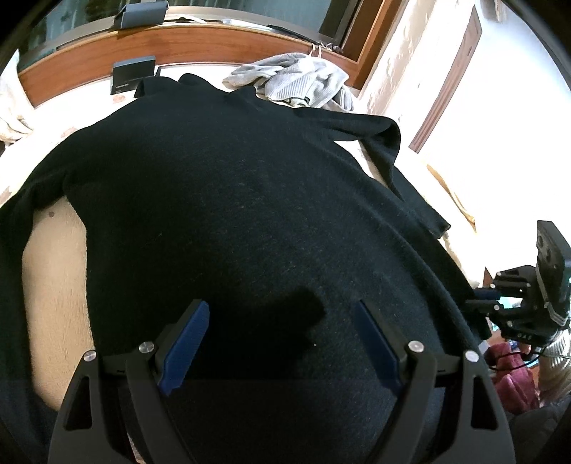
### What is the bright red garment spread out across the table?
It's black, not red.

### For the black sweater at (232, 200) and the crumpled grey garment at (296, 79), which is farther from the camera?
The crumpled grey garment.

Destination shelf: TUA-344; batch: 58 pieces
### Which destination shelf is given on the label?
TUA-344

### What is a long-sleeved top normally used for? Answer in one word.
Wearing

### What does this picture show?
A black long-sleeved garment is spread over a light surface in front of a gripper, with a crumpled grey garment behind it and another robotic device at the right.

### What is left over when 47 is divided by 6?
The remainder is 5.

### For this image, is the camera closer to the spot at (136, 127) or not, when compared with the spot at (251, 268)?
No.

